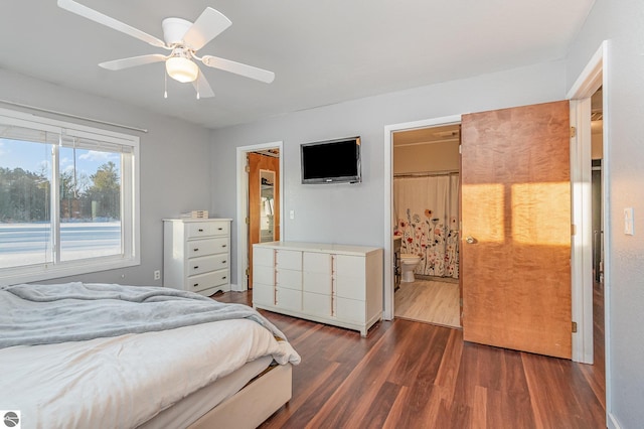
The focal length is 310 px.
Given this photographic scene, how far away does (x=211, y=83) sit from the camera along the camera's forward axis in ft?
10.0

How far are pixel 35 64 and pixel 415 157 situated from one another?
507cm

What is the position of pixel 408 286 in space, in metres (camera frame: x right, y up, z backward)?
(1.34, -1.12, -4.77)

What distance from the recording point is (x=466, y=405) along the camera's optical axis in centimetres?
186

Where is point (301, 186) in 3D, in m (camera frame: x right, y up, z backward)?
(-0.26, 0.35, -3.92)

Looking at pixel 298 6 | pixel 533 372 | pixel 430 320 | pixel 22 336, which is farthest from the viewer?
pixel 430 320

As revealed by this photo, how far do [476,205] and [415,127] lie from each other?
3.41 feet

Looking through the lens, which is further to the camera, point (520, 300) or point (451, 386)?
point (520, 300)

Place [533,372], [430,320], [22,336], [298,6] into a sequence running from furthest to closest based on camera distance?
[430,320] > [533,372] > [298,6] > [22,336]

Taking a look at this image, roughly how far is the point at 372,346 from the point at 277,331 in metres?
1.18

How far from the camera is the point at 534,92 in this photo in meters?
2.69

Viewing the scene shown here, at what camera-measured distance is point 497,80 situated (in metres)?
2.83

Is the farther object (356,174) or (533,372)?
(356,174)

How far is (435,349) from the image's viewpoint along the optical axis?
261cm

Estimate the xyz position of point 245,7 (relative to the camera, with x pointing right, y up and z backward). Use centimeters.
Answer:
(-48, 128, -189)

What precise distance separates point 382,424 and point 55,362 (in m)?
1.58

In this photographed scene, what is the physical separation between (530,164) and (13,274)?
466cm

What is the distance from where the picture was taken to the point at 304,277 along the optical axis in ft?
10.8

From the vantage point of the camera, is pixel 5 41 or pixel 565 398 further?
pixel 5 41

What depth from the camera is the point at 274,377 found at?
173cm

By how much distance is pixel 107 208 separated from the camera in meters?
3.57

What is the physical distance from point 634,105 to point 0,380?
2.83 meters

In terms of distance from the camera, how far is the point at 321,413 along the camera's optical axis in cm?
179
